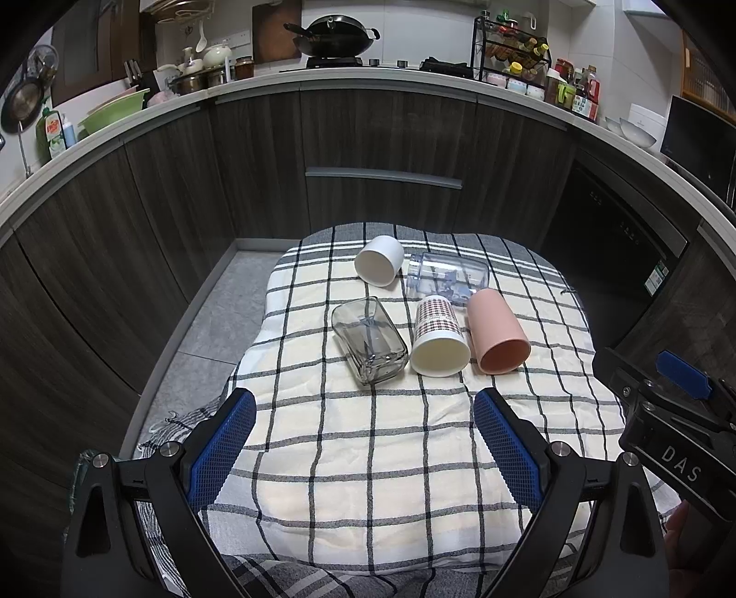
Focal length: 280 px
After swapping the positions of the pink cup at pixel (497, 338) and the white cup at pixel (378, 267) in an editor, which side of the pink cup at pixel (497, 338) is the white cup at pixel (378, 267) on, right or left? -> right
If the arm carries something sideways from the pink cup at pixel (497, 338) to the white cup at pixel (378, 267), which direction does it move across the picture, right or left? -> left
